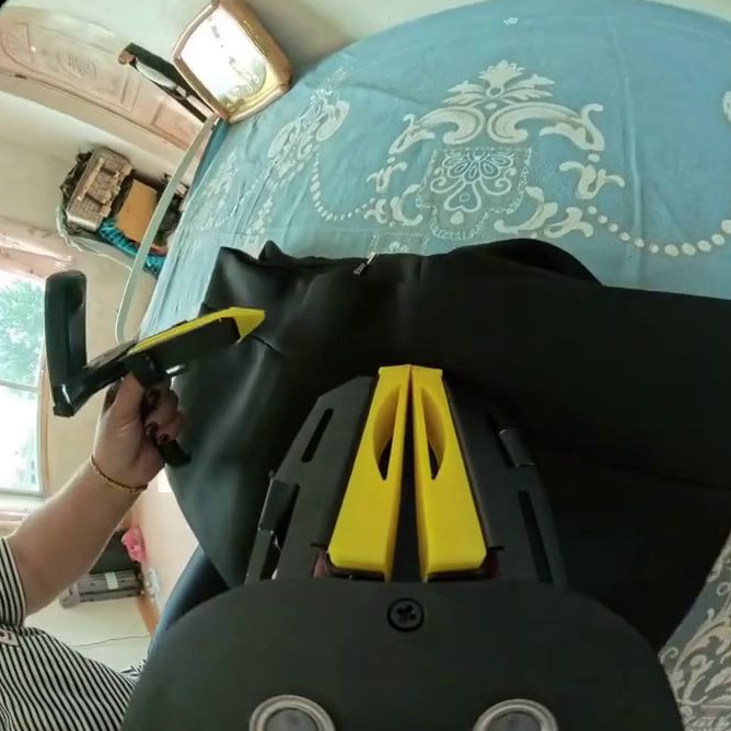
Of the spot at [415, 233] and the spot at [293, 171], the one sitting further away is the spot at [293, 171].
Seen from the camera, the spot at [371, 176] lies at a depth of 33.1 cm.
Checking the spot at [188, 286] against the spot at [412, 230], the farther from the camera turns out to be the spot at [188, 286].
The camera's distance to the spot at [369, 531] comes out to 6.2 cm.
